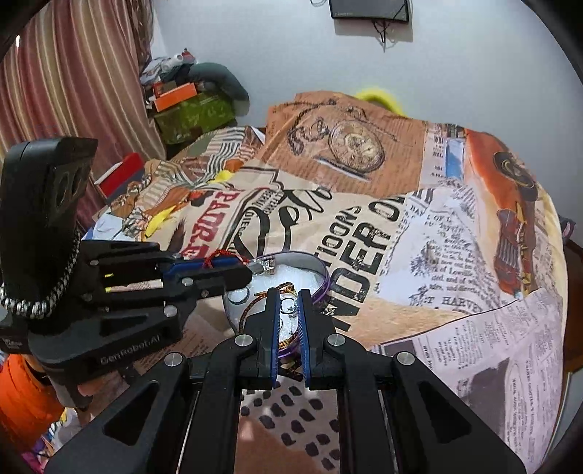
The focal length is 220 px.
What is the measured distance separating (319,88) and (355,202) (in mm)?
1155

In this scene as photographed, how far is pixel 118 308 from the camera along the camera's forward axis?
0.293 ft

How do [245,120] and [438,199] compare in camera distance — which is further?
[245,120]

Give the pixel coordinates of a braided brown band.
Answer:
(254, 304)

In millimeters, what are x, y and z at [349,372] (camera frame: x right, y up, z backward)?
(21, -43, -62)

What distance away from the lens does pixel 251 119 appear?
4.979 feet

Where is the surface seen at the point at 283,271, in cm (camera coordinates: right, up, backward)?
(0.0, -2.9, -21.7)

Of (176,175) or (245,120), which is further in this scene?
(245,120)

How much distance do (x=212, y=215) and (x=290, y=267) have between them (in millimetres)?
139

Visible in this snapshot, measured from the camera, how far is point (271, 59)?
1.079 metres

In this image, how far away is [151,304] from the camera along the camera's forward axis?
10.0cm

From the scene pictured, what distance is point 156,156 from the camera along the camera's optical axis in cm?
146.1

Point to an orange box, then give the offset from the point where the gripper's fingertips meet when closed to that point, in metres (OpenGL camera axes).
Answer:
(173,97), offset (-0.694, 0.937, -0.941)

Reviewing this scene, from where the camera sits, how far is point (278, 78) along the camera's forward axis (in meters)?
1.171

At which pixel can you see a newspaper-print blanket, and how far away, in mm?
[455, 255], 195 mm

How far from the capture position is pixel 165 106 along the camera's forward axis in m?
1.099

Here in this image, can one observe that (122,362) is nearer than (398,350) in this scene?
Yes

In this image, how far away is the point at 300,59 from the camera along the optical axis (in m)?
1.010

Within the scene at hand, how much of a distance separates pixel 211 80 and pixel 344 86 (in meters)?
0.847

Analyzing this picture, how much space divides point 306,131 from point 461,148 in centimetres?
41.9
